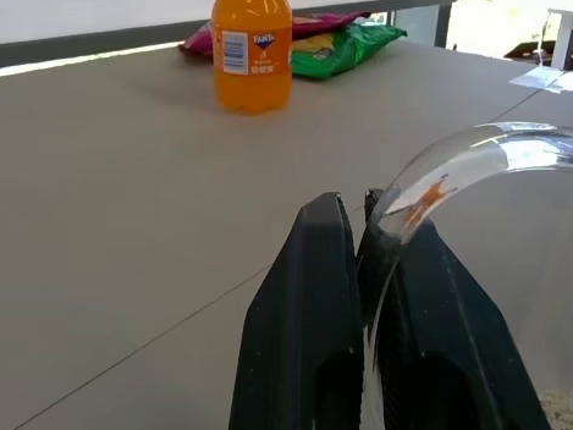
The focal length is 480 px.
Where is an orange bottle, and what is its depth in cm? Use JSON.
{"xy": [251, 11], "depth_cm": 36.3}
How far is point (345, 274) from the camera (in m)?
0.07
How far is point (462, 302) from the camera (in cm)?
6.6
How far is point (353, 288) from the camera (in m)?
0.07
